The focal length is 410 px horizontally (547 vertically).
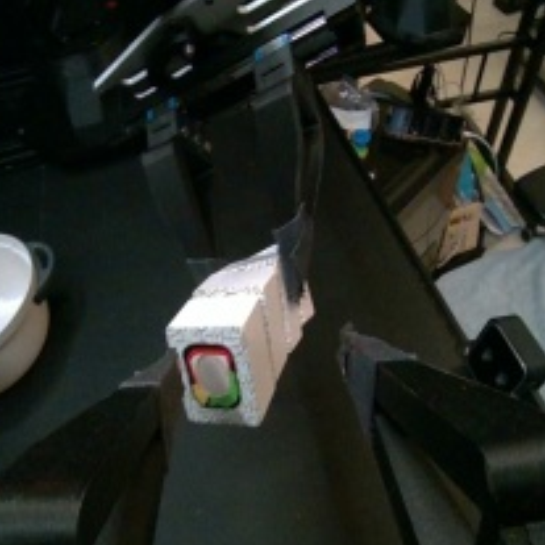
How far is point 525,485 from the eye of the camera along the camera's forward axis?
0.237 ft

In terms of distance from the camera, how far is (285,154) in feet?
0.659

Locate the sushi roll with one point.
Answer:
[230, 351]

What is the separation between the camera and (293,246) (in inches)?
7.91

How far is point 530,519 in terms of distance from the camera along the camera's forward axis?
72 millimetres
